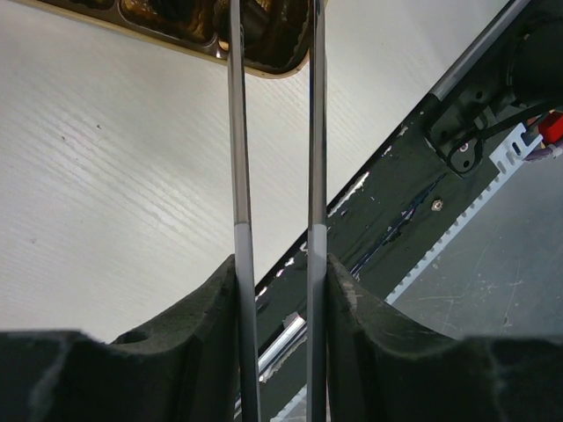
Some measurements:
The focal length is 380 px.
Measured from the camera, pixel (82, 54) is 20.7 centimetres away.
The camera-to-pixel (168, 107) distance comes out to 23.3 centimetres.
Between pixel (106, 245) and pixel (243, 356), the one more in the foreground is pixel (243, 356).
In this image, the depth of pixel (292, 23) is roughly 20.0 centimetres.
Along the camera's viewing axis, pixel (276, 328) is 33.7 centimetres out.
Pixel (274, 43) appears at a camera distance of 20.4 centimetres.
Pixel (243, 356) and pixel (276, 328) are 22.5 centimetres apart.
